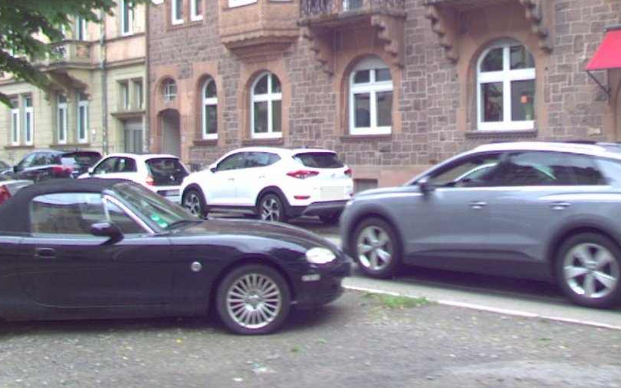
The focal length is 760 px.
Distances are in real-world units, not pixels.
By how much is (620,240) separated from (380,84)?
41.0 ft

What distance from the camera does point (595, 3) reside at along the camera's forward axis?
1466 centimetres

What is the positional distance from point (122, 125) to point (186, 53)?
4681 mm

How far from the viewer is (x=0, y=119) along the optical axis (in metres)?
34.3

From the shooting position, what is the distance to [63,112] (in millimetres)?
30448

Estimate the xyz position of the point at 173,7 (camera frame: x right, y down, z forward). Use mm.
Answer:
(-4545, -6051, 25323)

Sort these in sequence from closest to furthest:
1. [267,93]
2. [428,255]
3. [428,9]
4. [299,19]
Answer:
[428,255], [428,9], [299,19], [267,93]

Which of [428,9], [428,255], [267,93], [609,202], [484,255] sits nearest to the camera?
[609,202]

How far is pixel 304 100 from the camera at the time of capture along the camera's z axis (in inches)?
818

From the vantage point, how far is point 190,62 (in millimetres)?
24298

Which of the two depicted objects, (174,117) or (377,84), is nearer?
(377,84)

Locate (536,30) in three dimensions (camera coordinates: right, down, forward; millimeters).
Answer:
(4650, -3265, 15156)

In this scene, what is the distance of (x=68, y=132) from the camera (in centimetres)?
2983

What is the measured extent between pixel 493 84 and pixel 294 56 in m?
5.52

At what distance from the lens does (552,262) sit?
24.4ft

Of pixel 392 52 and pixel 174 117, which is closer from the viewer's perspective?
pixel 392 52

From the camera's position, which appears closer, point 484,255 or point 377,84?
point 484,255

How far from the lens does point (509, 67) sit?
19.9m

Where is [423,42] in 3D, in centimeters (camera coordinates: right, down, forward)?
(270, -350, 1776)

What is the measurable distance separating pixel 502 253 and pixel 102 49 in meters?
22.9

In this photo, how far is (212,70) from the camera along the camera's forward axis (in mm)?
23489

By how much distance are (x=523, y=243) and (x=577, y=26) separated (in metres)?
8.83

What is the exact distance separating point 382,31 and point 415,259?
10.00 m
